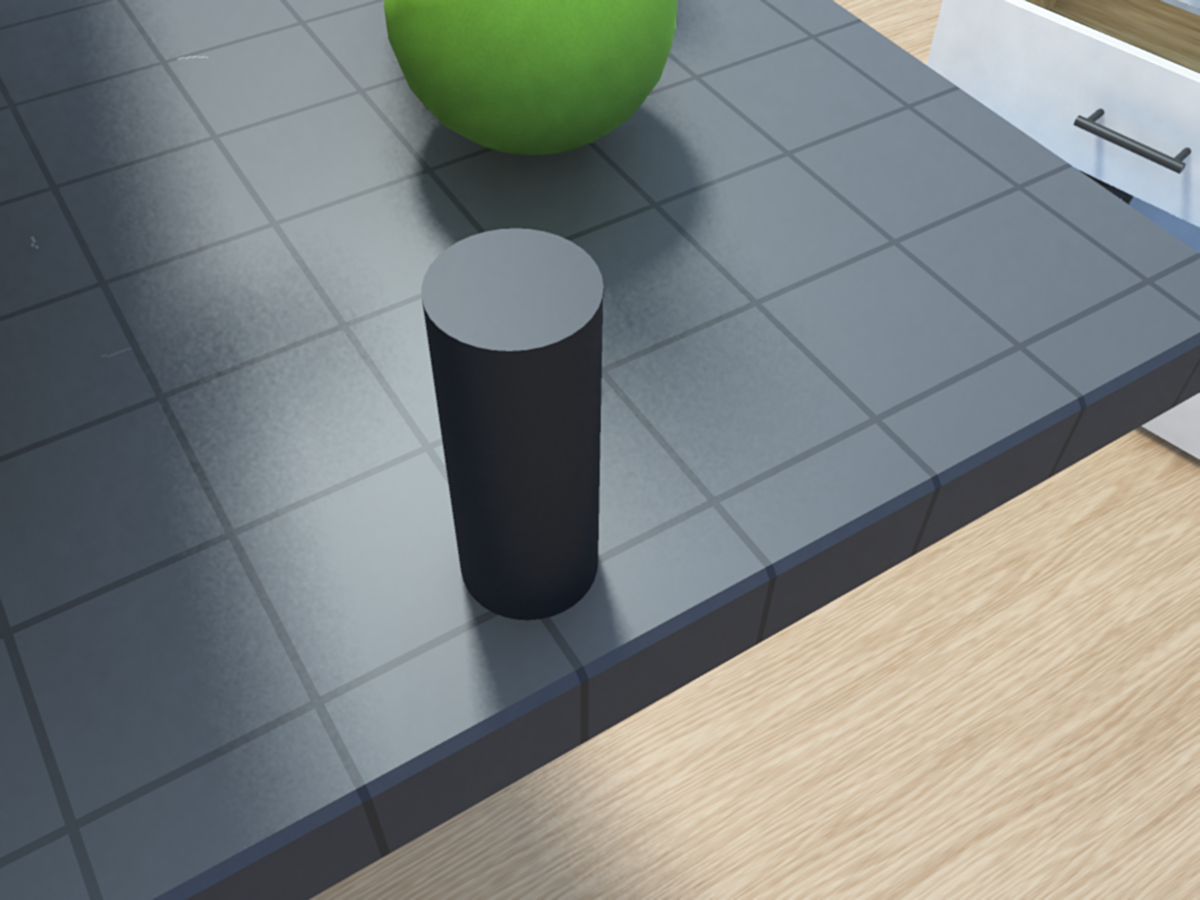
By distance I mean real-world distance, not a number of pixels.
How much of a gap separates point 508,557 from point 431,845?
766mm

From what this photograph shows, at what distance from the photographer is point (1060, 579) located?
1.08 metres

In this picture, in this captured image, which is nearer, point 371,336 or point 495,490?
point 495,490

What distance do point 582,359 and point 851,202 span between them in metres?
0.16

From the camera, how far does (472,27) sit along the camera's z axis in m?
0.27

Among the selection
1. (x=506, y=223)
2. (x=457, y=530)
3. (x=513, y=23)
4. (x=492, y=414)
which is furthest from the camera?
(x=506, y=223)

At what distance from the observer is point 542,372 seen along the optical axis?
6.85 inches

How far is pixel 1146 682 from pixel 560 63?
3.044 feet

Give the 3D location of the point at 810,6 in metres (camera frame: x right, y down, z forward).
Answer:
(0.069, -0.146, 0.378)

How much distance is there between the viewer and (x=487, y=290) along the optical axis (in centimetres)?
17.8

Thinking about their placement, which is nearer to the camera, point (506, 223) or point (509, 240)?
point (509, 240)

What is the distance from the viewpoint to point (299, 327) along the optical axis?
0.28 metres

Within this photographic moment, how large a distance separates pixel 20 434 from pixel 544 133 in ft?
0.47

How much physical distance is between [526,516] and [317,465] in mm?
71

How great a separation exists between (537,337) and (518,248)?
0.02m

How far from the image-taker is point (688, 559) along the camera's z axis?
236 mm

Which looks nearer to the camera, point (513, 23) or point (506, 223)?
point (513, 23)

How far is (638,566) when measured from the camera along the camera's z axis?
0.23 meters

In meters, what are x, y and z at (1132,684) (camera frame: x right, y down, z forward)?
(0.465, 0.205, 1.008)

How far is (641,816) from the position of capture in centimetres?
92.6

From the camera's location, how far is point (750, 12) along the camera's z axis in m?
0.38

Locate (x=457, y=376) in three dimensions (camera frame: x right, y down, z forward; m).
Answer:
(-0.022, -0.011, 0.177)

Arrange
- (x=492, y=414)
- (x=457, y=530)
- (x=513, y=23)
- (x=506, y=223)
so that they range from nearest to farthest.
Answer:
(x=492, y=414) → (x=457, y=530) → (x=513, y=23) → (x=506, y=223)
